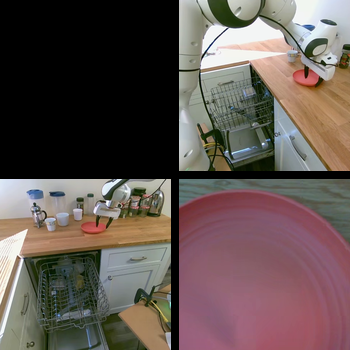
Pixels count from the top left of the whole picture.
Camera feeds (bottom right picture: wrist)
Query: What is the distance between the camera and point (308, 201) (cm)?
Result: 20.0 cm
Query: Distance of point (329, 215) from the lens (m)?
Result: 0.195 m
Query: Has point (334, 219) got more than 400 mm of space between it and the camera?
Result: Nope
